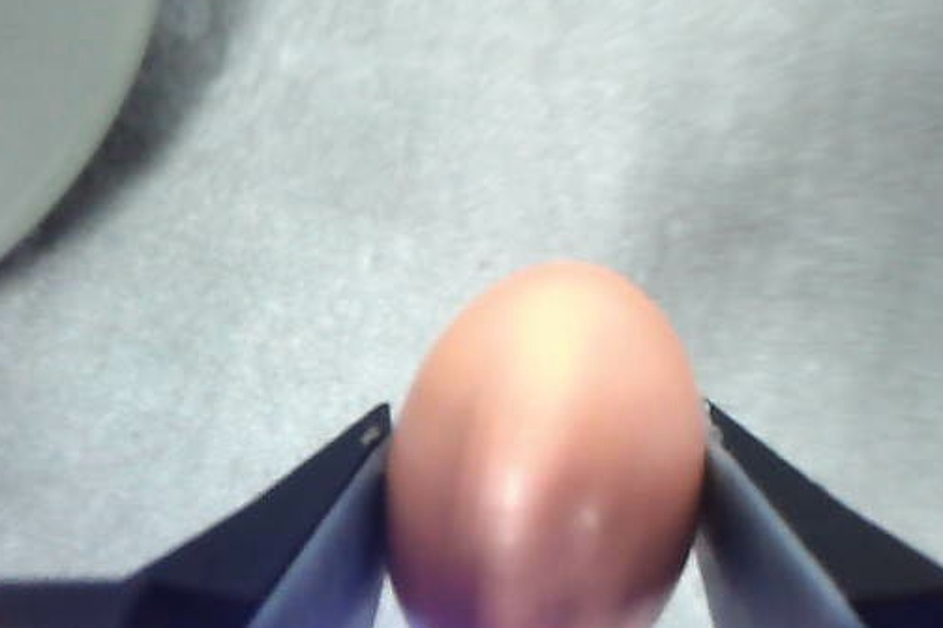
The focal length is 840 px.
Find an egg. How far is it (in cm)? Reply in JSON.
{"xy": [548, 452], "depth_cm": 9.9}
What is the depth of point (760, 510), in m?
0.099
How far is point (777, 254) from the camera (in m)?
0.239
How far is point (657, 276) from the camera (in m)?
0.241
